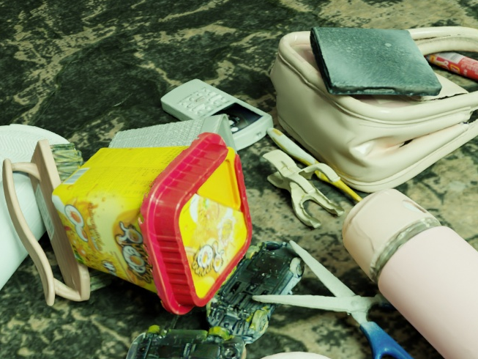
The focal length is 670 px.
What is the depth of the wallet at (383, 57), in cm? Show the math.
Opposite edges: (316, 62), (429, 64)
Actual size across the view ~ 10.3 cm
Size in pixels = sqrt((429 - 316)**2 + (64 - 62)**2) = 113 px
Depth = focal length * actual size / size in pixels = 670 * 10.3 / 113 = 61.1 cm
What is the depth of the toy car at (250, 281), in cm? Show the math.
Opposite edges: (288, 243), (221, 328)
Actual size across the view ~ 8.6 cm
Size in pixels = sqrt((288 - 221)**2 + (328 - 243)**2) = 108 px
Depth = focal length * actual size / size in pixels = 670 * 8.6 / 108 = 53.4 cm
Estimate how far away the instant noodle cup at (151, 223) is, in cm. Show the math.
Opposite edges: (59, 220), (251, 220)
Actual size across the view ~ 15.2 cm
Size in pixels = 251 - 59 = 192 px
Depth = focal length * actual size / size in pixels = 670 * 15.2 / 192 = 53.0 cm
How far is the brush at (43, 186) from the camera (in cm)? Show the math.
Opposite edges: (40, 140), (61, 296)
Actual size across the view ~ 14.2 cm
Size in pixels = sqrt((61 - 40)**2 + (296 - 140)**2) = 157 px
Depth = focal length * actual size / size in pixels = 670 * 14.2 / 157 = 60.6 cm
